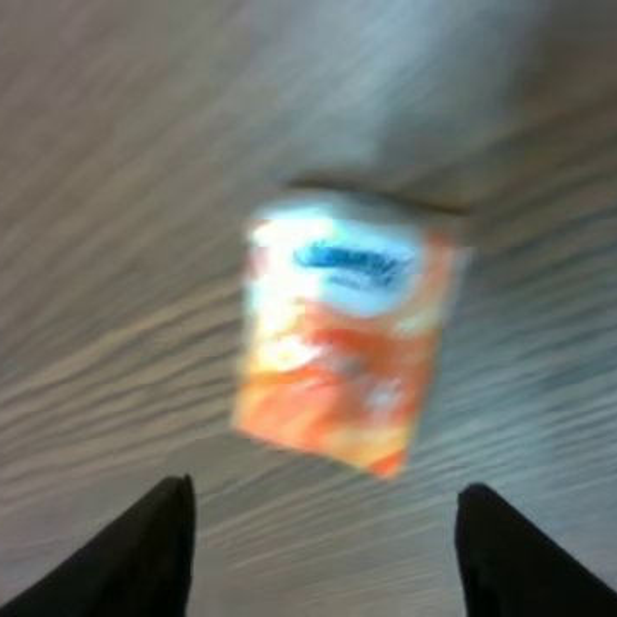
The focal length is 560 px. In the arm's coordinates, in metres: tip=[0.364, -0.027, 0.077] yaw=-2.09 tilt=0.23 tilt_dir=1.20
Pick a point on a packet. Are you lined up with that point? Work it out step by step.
Packet: at (345, 329)
Spot straight below the gripper: (377, 349)
Offset right in the image ≈ -0.009 m
Offset up in the image ≈ 0.005 m
Image right, in the arm's axes = (cos(yaw), sin(yaw)) = (cos(-2.09), sin(-2.09)) = (-0.496, -0.868)
Image up, in the arm's axes = (-sin(yaw), cos(yaw)) = (0.868, -0.496)
Move = offset right × image right + offset up × image up = -0.009 × (-0.496, -0.868) + 0.005 × (0.868, -0.496) = (0.009, 0.005) m
Target = tip + move = (0.364, -0.027) + (0.009, 0.005) = (0.373, -0.022) m
Length of the move = √(0.009² + 0.005²) = 0.010 m
Lined up (within 0.02 m)? 0.010 < 0.02, so yes
